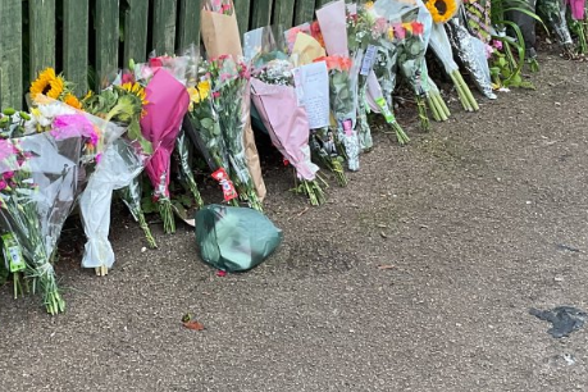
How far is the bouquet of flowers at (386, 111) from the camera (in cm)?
503.9
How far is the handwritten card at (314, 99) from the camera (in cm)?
444.5
